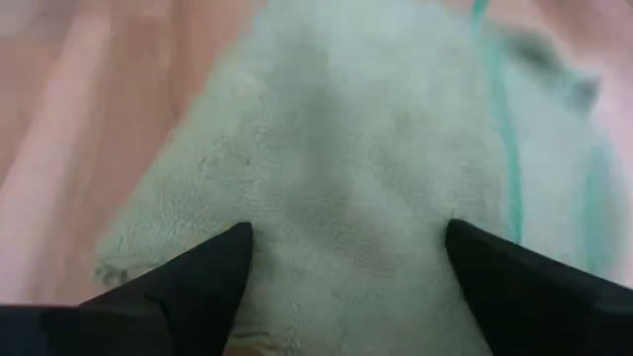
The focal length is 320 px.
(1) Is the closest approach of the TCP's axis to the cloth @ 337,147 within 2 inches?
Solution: yep
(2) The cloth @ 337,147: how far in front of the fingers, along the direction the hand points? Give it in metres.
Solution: The gripper's remaining advance to be level with the cloth @ 337,147 is 0.029 metres.
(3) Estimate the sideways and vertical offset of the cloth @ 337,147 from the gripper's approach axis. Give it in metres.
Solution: In the gripper's frame, pointing the fingers straight at the cloth @ 337,147 calls for a shift of 0.003 metres left and 0.023 metres up.
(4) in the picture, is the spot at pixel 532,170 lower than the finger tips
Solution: Nope.
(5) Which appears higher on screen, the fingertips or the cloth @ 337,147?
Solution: The cloth @ 337,147 is higher in the image.
